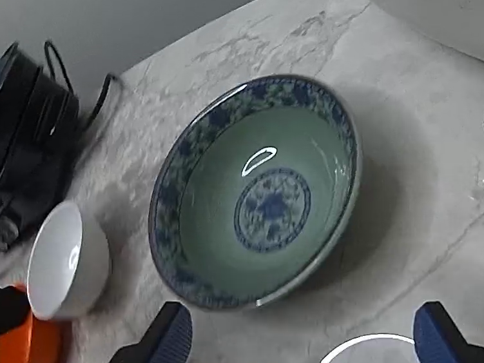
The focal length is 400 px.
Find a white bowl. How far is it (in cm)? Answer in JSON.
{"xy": [78, 274], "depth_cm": 27.9}
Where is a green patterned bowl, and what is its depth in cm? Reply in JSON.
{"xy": [257, 187], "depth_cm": 27.3}
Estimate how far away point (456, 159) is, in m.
0.219
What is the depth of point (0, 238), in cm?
42.0
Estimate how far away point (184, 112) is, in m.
0.371
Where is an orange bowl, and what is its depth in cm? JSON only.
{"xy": [17, 350], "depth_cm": 34.1}
